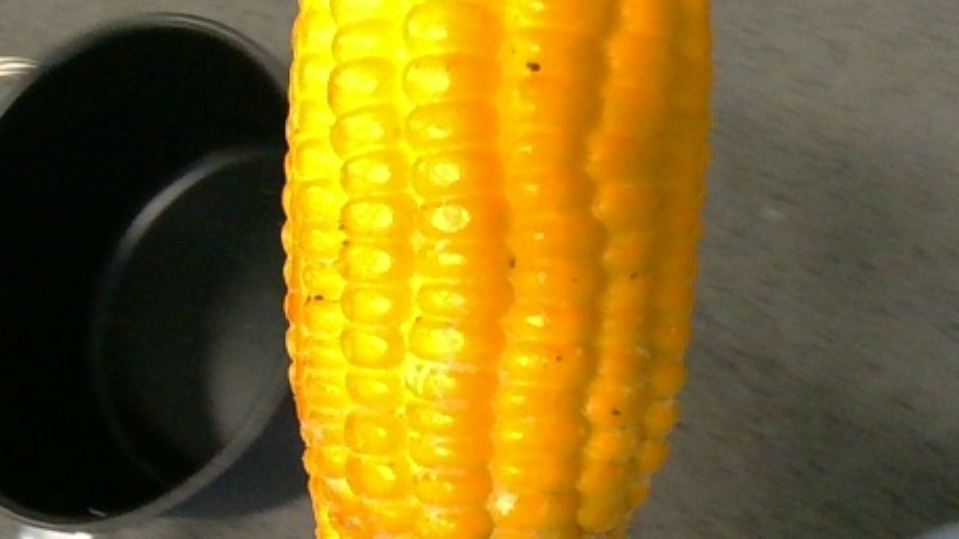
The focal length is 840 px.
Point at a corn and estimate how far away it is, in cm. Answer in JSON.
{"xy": [498, 131], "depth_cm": 8.1}
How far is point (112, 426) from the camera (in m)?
0.33
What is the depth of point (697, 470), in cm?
27.1
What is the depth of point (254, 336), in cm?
33.2
